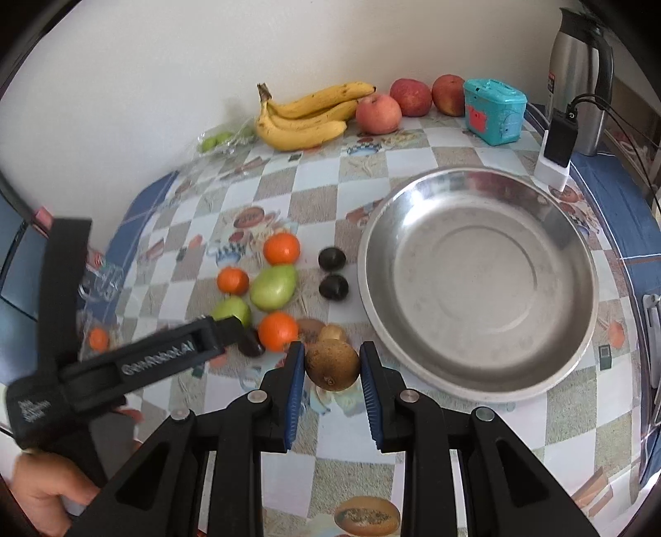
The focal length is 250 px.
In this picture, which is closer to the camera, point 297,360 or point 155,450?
point 155,450

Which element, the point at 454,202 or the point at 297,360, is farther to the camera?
the point at 454,202

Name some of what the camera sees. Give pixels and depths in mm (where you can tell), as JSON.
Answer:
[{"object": "brown round fruit", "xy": [331, 364], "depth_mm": 108}, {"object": "charger block", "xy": [558, 149]}, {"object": "checked tablecloth", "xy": [413, 165], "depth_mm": 293}]

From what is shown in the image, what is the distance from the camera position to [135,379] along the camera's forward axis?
8.2 centimetres

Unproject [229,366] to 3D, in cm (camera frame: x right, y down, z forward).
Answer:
(-10.5, 8.7, 24.3)

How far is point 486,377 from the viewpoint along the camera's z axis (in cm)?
16.1

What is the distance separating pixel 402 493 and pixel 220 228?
0.40 m

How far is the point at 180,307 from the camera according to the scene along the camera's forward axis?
1.014ft

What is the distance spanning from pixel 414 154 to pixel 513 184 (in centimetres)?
14.4

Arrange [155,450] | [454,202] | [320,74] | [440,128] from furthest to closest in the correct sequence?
[320,74], [440,128], [454,202], [155,450]

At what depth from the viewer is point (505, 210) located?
22.2cm

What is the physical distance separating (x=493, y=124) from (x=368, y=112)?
184 millimetres

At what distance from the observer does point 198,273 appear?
1.076ft

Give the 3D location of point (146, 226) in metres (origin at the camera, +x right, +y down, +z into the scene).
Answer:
(-0.412, -0.131, 0.453)

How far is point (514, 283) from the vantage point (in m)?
0.19

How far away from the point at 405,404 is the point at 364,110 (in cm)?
38.7

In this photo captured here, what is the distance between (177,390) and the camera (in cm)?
25.0

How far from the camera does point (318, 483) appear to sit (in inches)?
6.51
